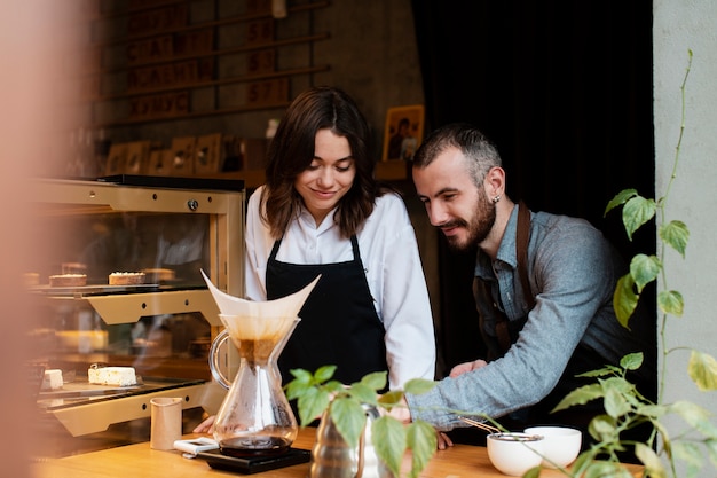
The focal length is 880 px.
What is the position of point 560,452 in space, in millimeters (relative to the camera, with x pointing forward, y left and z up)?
(1559, -360, -379)

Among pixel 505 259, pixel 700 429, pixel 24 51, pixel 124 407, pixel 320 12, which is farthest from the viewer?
pixel 320 12

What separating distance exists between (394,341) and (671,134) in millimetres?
785

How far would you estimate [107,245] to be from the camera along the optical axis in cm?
201

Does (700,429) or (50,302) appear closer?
(700,429)

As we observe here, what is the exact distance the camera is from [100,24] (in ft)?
19.1

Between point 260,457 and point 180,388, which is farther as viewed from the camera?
point 180,388

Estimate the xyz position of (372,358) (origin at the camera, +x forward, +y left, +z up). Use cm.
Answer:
(217, -4, -29)

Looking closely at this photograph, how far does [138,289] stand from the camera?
195 centimetres

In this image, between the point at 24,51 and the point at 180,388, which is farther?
the point at 180,388

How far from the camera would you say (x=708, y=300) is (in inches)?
73.5

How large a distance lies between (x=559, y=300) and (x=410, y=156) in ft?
7.63

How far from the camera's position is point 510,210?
2338 millimetres

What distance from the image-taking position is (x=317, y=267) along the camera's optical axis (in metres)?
2.13

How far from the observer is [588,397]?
100 centimetres

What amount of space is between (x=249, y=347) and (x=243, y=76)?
3841 mm

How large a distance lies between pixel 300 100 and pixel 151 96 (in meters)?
3.61

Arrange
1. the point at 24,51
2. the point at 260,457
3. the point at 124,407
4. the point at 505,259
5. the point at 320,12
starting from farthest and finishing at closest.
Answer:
the point at 320,12, the point at 505,259, the point at 124,407, the point at 260,457, the point at 24,51

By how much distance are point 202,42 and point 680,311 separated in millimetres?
4517

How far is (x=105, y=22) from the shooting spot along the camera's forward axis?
5.79m

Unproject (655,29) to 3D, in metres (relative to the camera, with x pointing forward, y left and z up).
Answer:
(1.95, -0.66, 0.47)

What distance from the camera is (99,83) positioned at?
5.76m

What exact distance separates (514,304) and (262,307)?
105cm
